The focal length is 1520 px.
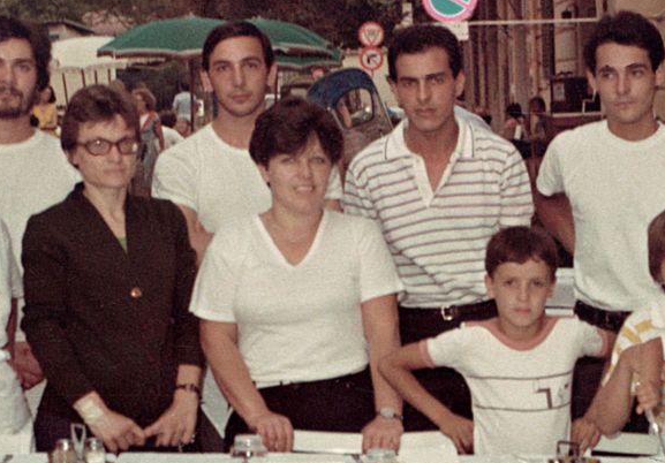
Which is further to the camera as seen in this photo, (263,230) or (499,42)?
(499,42)

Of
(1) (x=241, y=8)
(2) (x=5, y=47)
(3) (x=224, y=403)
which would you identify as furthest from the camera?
(1) (x=241, y=8)

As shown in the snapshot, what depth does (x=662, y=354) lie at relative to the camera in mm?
4724

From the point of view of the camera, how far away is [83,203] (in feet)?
16.7

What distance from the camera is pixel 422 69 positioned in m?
5.60

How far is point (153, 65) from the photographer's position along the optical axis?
162ft

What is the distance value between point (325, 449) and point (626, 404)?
0.97m

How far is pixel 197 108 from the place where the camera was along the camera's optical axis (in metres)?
23.7

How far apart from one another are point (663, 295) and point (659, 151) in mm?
709

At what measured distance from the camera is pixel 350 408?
17.0 ft

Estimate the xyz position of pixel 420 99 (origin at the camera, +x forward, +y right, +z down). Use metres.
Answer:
(5.60, 0.32, -0.49)

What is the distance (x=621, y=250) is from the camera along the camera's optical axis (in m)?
5.59

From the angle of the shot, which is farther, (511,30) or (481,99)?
(481,99)

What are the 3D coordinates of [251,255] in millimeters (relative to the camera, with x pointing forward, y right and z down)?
(5078, -270, 79)

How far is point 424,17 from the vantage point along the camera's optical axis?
53629 millimetres

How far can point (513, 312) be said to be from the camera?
4.99 metres

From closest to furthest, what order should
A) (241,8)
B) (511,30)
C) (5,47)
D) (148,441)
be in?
(148,441)
(5,47)
(511,30)
(241,8)

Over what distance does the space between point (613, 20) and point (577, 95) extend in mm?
13595

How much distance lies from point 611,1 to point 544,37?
763 cm

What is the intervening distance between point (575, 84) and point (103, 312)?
1485cm

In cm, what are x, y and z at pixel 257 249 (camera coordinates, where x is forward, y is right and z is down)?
(508, -25, 6)

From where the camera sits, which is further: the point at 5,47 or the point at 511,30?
the point at 511,30

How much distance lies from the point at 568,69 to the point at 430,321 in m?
20.5
